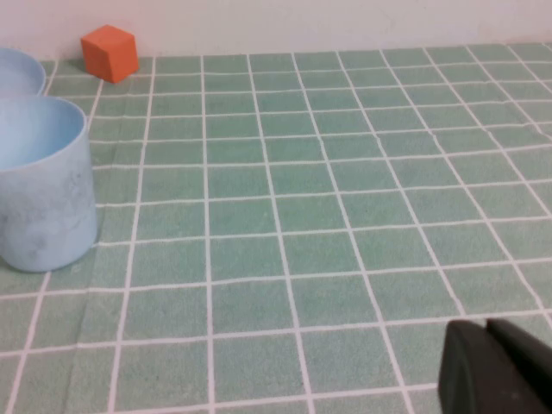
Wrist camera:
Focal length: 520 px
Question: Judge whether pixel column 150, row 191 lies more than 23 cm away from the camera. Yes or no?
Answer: yes

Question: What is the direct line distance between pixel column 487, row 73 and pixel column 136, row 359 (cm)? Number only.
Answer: 48.0

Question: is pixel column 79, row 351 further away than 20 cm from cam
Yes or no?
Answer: yes

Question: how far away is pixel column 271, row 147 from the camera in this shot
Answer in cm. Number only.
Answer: 44.9

